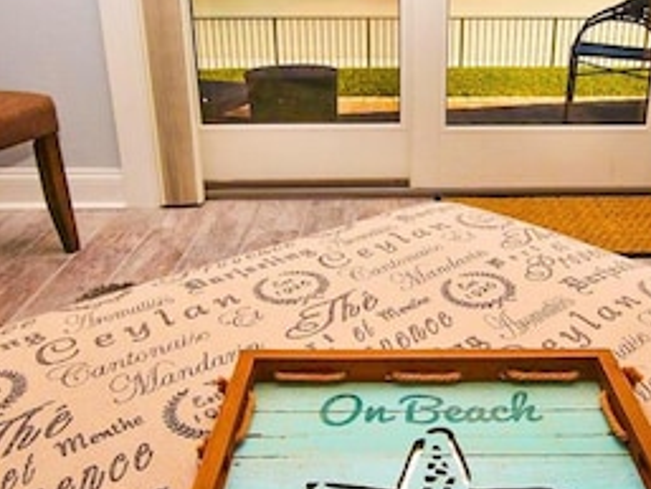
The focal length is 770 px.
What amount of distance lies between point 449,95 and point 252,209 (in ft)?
2.69

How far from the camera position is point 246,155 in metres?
2.77

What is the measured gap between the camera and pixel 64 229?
7.60 ft

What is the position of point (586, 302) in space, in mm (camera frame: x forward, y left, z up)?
(998, -348, -78)

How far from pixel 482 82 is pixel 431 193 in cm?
77

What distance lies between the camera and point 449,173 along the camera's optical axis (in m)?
2.70

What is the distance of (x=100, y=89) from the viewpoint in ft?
8.43

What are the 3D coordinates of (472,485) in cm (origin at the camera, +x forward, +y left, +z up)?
(66, -13, -21)

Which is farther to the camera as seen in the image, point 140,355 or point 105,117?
point 105,117

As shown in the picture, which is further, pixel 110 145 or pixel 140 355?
pixel 110 145

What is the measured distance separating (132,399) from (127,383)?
0.10 feet

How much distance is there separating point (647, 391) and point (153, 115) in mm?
2076

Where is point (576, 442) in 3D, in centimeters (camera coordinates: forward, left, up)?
(72, -24, -19)

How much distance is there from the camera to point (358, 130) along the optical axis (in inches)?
107

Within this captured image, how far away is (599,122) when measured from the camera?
266 cm

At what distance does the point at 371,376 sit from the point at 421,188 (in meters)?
1.94

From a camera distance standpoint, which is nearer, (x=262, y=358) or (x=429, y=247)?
(x=262, y=358)

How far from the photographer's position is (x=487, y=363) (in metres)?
0.83

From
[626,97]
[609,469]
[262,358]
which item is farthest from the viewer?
[626,97]

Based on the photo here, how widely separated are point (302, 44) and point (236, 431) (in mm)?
2404

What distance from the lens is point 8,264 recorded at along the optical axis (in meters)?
2.30

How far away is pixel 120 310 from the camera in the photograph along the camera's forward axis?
1.04 metres

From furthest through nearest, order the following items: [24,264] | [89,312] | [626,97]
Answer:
[626,97]
[24,264]
[89,312]
